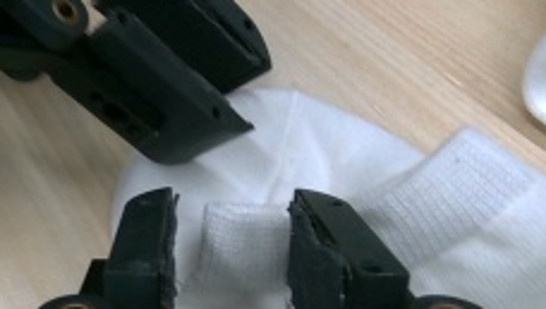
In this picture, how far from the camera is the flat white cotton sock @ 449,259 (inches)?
Around 3.9 in.

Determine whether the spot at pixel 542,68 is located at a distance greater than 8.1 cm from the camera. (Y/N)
Y.

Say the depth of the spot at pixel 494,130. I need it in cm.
Around 14.4 cm.

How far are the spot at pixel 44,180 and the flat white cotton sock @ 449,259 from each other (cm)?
Around 9.8 cm.

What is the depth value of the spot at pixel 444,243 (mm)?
Around 102 mm.

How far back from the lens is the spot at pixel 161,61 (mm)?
Around 104 mm.

